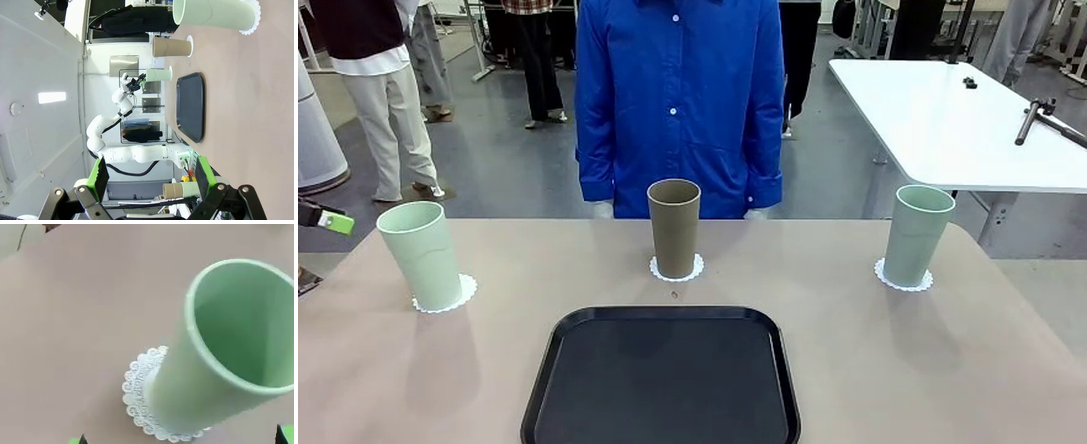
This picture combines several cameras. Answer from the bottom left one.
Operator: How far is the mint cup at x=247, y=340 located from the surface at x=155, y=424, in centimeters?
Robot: 10.8 cm
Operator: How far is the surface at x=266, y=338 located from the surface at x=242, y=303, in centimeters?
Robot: 3.1 cm
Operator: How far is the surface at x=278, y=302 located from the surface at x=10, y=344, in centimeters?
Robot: 22.6 cm
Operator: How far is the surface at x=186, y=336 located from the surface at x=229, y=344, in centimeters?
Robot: 9.6 cm
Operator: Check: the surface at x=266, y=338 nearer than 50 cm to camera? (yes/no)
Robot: yes
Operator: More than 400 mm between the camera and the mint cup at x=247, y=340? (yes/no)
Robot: no
